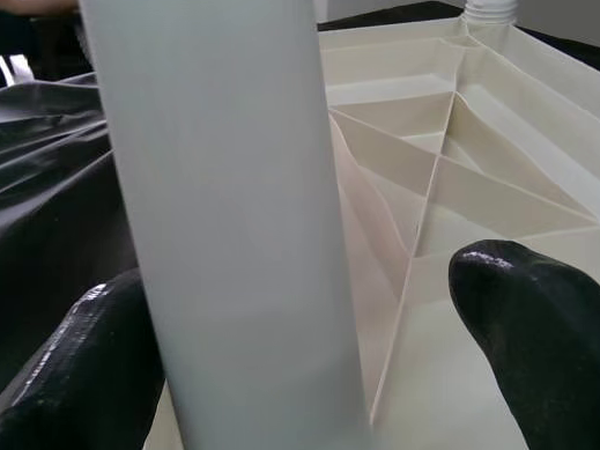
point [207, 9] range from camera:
6 cm
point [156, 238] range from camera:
7 cm
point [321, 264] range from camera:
8 cm
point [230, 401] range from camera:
7 cm
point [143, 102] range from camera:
7 cm
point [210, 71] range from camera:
7 cm
